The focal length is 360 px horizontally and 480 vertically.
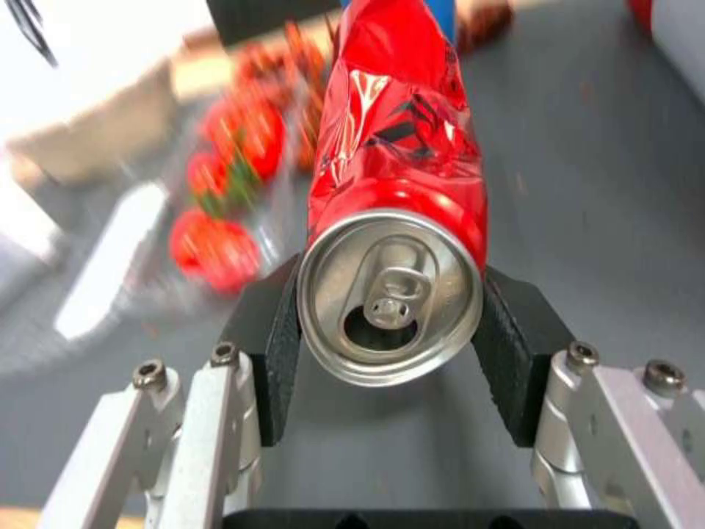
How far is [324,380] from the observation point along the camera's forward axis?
0.597 feet

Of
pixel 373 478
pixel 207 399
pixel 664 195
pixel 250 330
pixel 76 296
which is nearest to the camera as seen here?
pixel 207 399

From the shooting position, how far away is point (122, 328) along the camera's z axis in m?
0.248

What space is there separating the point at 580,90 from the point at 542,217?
129mm

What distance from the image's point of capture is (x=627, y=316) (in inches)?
6.13

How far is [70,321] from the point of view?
27.4 centimetres

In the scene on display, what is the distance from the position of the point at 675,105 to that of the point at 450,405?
226 mm

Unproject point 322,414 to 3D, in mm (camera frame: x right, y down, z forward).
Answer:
(-15, 53, 171)

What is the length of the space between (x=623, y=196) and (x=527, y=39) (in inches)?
8.58

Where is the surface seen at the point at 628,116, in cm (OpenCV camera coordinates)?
(18.9, -7.8, 24.0)

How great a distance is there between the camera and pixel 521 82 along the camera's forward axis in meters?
0.311

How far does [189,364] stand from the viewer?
21.2cm

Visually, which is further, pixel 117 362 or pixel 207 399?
pixel 117 362

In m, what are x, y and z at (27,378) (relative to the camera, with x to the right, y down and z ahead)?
(-0.233, 0.059, 0.253)

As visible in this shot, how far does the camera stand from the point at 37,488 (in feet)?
0.631

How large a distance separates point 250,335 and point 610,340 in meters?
0.150

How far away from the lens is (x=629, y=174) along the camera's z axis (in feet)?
0.680

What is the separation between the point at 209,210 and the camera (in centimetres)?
28.2

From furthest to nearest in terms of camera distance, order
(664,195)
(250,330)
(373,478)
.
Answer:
1. (664,195)
2. (373,478)
3. (250,330)

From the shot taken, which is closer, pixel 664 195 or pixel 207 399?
pixel 207 399

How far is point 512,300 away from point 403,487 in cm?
7.5

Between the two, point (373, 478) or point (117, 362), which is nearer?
point (373, 478)

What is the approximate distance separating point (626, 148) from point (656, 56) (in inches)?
4.17
